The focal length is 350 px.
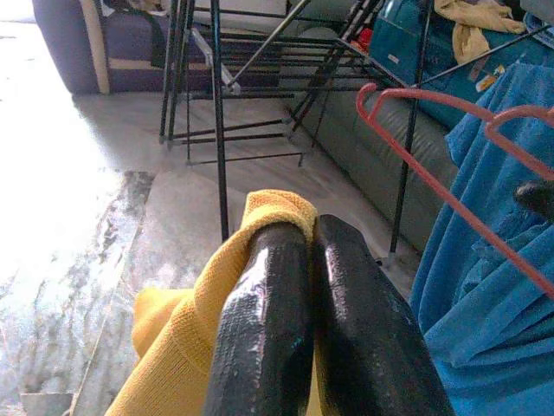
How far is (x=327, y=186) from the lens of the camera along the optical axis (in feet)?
4.335

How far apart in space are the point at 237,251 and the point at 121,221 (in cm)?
103.5

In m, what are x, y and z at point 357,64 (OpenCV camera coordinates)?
(0.226, -0.417, 1.021)

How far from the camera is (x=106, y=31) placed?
134.6 centimetres

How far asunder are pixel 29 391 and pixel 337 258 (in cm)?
84.6

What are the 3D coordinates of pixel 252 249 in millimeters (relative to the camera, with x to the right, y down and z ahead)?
(-6, 9, 79)

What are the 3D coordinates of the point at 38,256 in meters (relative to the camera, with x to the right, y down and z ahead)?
(-0.612, 0.122, 0.885)

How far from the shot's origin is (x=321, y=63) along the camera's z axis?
1.177 m

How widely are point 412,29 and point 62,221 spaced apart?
3.629 ft

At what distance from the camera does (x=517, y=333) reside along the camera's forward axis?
0.522 m

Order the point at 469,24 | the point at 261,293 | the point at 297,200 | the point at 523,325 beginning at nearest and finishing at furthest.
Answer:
the point at 261,293 → the point at 297,200 → the point at 523,325 → the point at 469,24

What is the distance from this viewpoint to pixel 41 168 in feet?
3.662

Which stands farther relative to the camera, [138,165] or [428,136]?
[138,165]

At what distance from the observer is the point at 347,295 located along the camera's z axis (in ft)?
0.204

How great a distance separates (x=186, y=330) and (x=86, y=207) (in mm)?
1086

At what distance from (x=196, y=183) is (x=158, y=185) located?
124 mm

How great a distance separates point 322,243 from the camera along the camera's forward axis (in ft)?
0.256

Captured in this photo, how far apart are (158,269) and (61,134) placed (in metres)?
0.714

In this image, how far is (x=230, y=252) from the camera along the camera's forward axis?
0.284 ft

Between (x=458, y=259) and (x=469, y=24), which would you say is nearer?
(x=458, y=259)

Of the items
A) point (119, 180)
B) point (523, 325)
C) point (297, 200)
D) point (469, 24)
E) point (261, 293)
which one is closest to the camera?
point (261, 293)

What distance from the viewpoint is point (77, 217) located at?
0.999 meters

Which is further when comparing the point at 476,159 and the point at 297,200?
the point at 476,159
